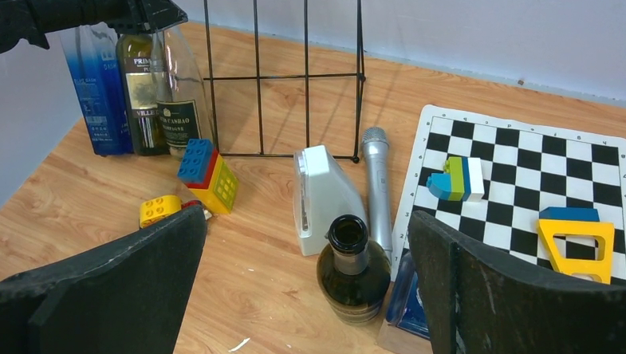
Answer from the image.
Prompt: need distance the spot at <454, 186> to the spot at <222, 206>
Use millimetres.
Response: roughly 369 millimetres

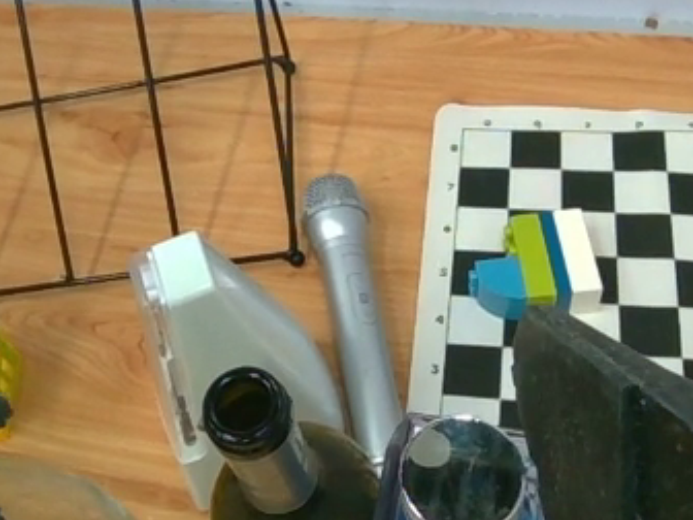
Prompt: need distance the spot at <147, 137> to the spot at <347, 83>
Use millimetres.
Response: roughly 174 millimetres

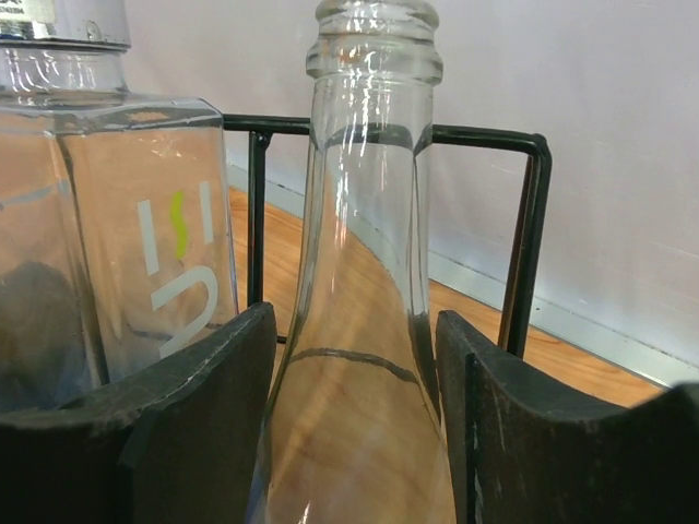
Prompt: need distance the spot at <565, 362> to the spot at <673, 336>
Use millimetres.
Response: roughly 67 millimetres

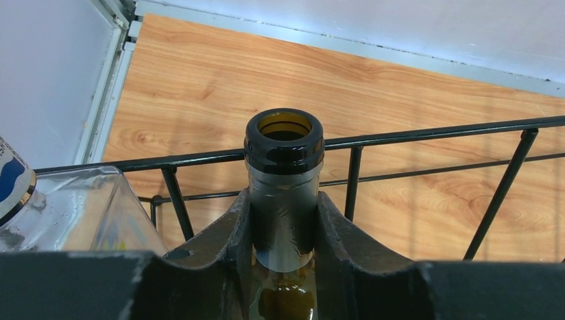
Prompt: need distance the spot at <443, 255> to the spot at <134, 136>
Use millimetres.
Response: roughly 373 millimetres

